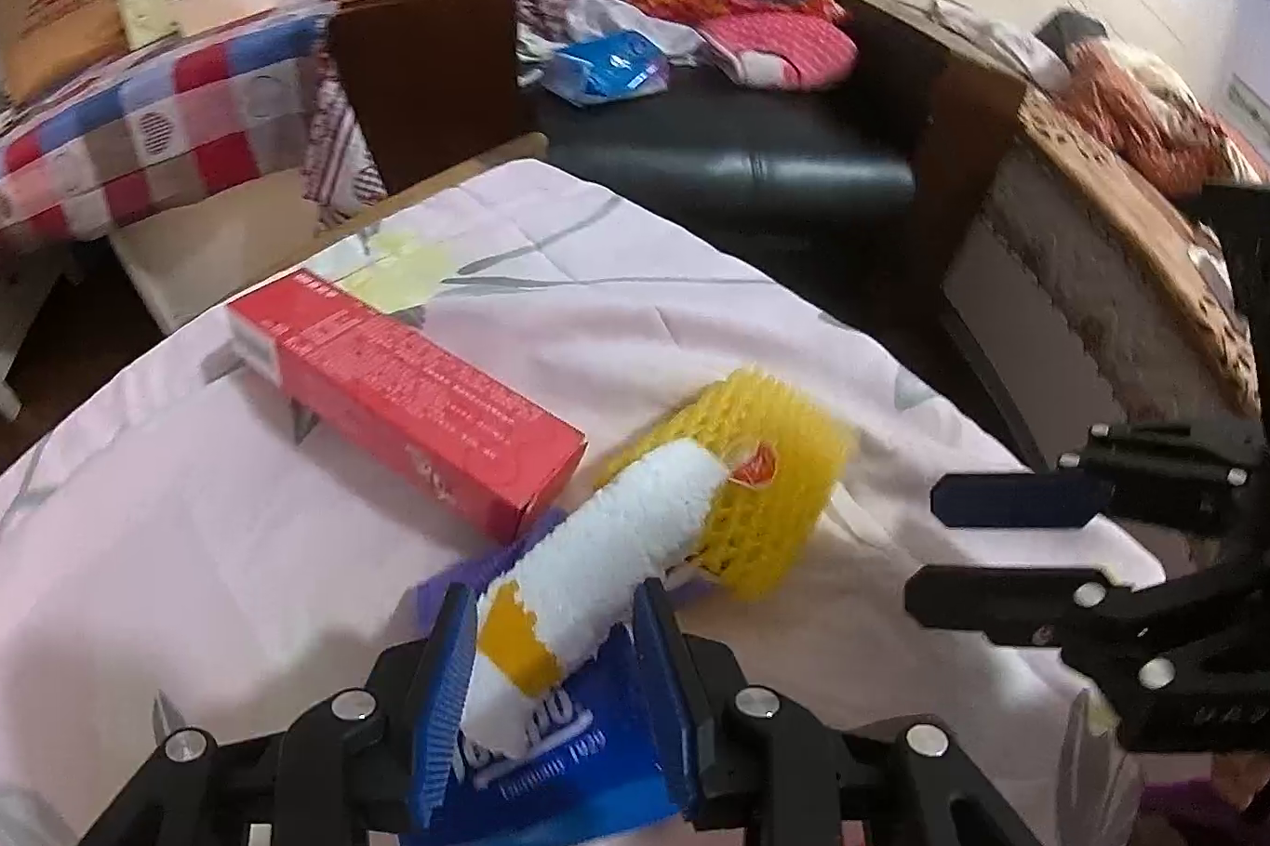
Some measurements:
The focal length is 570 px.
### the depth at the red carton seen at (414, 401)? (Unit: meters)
Depth: 0.170 meters.

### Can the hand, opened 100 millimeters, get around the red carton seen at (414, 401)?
Yes.

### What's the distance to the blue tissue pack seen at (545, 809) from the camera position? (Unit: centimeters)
Maybe 11.7 centimeters.

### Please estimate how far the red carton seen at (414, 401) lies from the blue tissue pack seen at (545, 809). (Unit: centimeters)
roughly 12.1 centimeters

